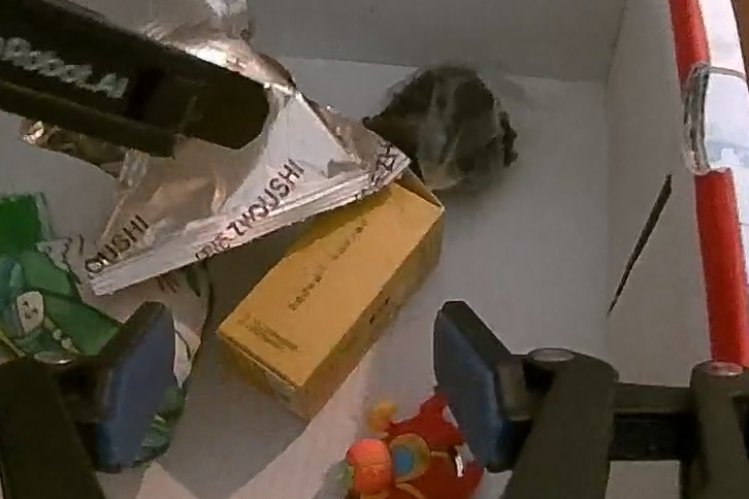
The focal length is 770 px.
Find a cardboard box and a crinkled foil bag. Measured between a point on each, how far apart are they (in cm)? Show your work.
Cardboard box: at (298, 333), depth ≈ 20.6 cm
Crinkled foil bag: at (184, 208), depth ≈ 21.4 cm
Offset across the image ≈ 4.6 cm
Depth offset = 21.4 − 20.6 = 0.8 cm
Total distance = √(offset across the image² + depth offset²) = √(4.6² + 0.8²) = 4.7 cm
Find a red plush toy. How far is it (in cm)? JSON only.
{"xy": [406, 473], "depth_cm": 19.3}
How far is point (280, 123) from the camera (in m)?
0.228
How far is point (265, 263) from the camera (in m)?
0.249
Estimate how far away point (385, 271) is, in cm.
21.6
